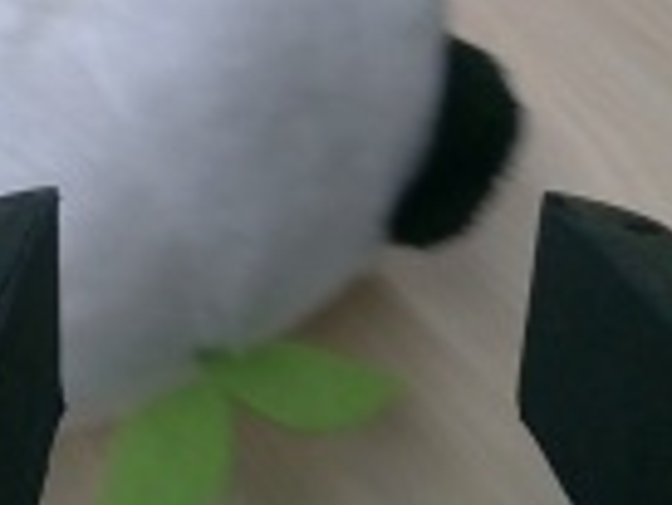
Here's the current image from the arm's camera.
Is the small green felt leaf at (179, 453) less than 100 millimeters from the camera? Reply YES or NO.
NO
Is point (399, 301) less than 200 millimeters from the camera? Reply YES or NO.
NO
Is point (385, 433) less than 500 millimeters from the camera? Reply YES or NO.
YES
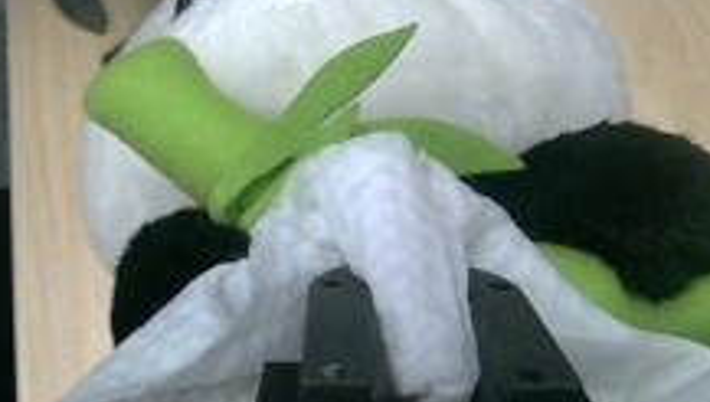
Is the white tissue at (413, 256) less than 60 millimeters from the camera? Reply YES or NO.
NO
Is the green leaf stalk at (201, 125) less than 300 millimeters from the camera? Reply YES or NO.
YES
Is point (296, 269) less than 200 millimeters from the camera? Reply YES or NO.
YES
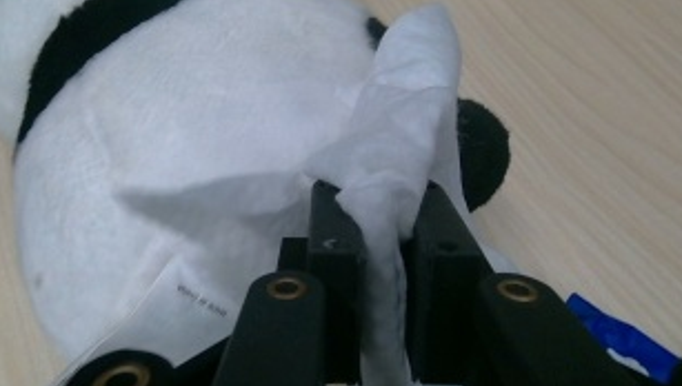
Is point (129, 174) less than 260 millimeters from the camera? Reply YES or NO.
YES
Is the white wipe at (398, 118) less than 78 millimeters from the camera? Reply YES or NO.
NO
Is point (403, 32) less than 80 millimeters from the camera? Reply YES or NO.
NO
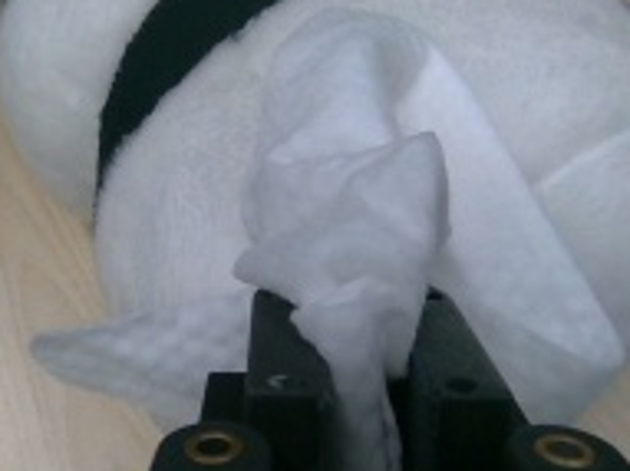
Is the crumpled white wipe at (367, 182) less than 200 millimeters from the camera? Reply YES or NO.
YES
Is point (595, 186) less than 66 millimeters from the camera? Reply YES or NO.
NO
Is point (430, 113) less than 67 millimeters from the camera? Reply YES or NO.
NO
